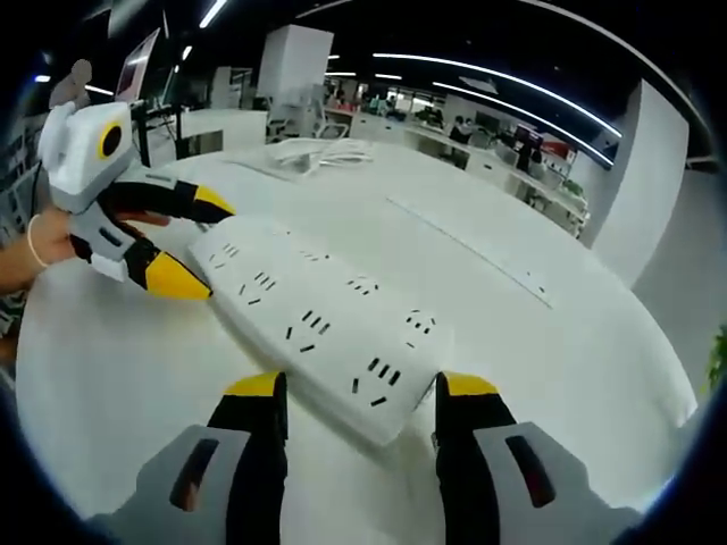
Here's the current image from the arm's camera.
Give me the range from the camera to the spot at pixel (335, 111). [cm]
276.5 cm.
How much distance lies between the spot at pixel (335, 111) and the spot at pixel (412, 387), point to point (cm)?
351.2 cm.
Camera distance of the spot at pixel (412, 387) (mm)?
114 mm.
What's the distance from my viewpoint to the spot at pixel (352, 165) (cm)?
49.3 cm.
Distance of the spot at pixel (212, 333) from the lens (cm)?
13.8 cm.
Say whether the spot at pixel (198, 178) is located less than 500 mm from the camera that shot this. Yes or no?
Yes.
